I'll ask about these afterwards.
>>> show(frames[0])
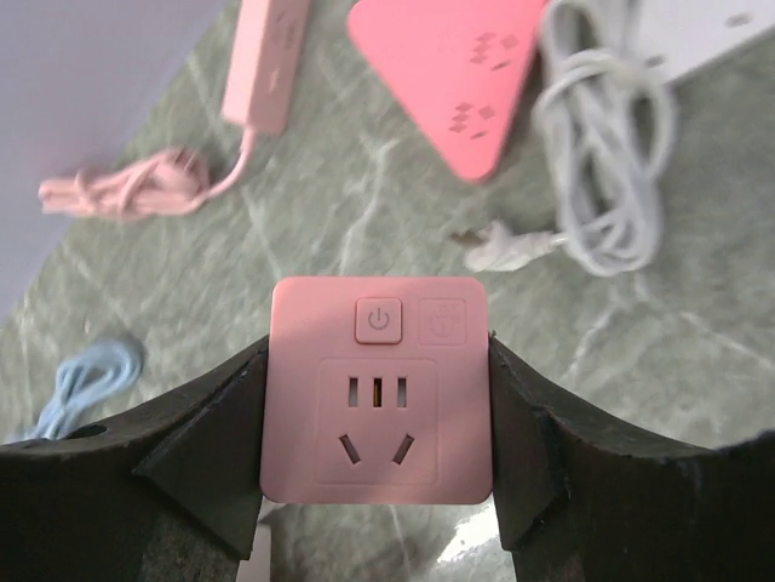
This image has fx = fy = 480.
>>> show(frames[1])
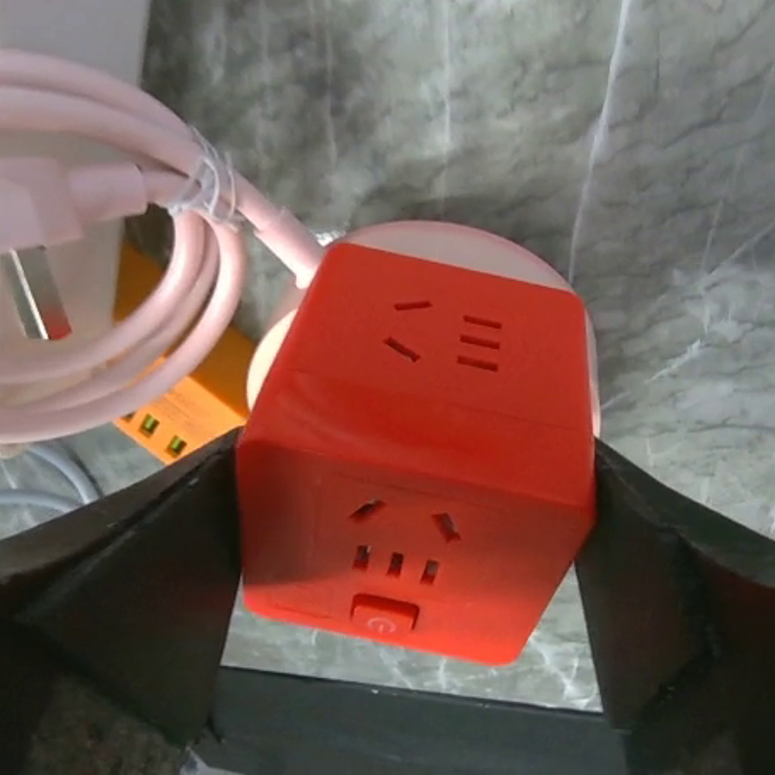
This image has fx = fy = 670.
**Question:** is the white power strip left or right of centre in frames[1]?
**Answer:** left

